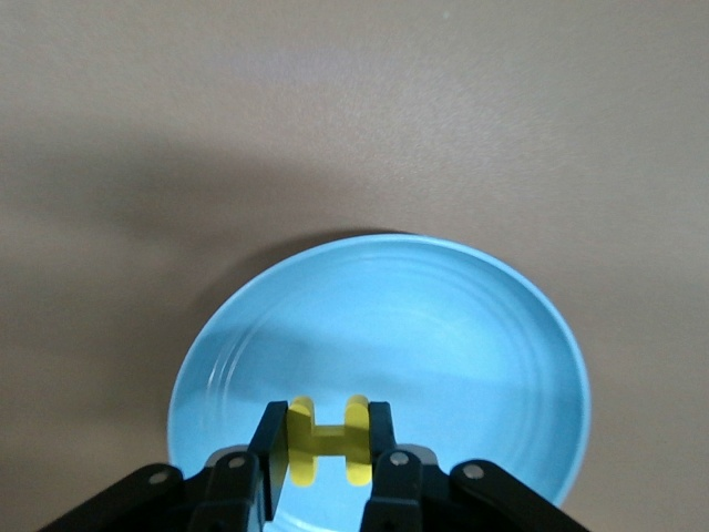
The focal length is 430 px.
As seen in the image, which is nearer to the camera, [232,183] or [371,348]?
[232,183]

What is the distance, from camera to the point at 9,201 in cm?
18.1

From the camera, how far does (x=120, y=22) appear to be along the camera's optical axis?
17.0 centimetres

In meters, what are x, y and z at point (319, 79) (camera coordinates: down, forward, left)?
(-0.080, 0.181, 0.016)

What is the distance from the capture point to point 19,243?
0.186 m

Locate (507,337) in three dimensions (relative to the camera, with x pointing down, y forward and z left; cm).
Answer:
(3.4, 21.0, -7.4)

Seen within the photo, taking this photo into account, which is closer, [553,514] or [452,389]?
[553,514]

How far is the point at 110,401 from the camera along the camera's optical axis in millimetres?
207

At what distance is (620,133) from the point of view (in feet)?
0.646

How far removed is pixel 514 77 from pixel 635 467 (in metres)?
0.224

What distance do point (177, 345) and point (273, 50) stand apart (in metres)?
0.139

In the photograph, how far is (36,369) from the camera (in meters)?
0.200

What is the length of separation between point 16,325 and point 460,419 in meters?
0.217

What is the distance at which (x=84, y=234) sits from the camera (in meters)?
0.187

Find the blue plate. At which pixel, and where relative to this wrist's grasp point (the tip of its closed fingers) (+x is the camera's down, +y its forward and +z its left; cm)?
(499, 366), offset (-1.0, 5.1, -8.2)

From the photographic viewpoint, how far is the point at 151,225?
7.44 inches

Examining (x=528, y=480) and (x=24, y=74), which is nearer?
(x=24, y=74)

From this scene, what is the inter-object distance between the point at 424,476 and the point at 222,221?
0.134m
